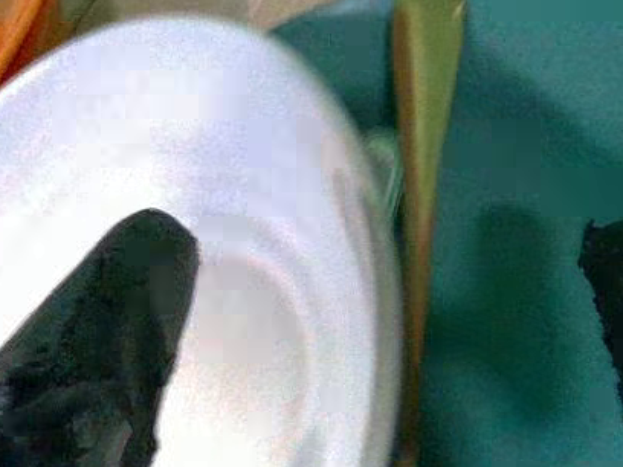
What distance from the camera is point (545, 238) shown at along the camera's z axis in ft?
0.410

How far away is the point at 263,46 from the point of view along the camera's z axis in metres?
0.136

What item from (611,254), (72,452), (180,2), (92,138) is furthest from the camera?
(180,2)

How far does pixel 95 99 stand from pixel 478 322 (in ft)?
0.393

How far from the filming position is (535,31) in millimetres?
134

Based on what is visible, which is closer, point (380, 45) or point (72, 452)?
point (72, 452)

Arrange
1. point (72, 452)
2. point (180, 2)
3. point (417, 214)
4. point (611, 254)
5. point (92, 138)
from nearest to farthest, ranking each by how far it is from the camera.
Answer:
point (72, 452)
point (611, 254)
point (417, 214)
point (92, 138)
point (180, 2)

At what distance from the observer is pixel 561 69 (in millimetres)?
130

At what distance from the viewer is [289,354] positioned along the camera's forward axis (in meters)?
0.147

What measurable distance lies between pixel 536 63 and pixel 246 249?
0.085 metres

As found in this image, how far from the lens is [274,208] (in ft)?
0.501

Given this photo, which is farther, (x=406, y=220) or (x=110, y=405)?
(x=406, y=220)

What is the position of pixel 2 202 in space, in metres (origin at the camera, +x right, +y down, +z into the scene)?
(-0.090, -0.009, 0.186)

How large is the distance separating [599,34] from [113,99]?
12.6 centimetres

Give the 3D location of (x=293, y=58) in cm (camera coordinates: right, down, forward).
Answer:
(-0.4, -3.8, 13.3)

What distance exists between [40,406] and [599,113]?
0.375 feet

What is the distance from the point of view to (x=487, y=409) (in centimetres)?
12.0

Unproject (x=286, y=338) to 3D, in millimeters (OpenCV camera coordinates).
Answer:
(-6, 24, 149)

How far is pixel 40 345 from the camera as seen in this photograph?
70 millimetres

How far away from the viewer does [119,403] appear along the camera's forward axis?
7.4cm

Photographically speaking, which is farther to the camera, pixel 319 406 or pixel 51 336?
pixel 319 406

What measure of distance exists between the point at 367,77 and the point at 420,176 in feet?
0.120
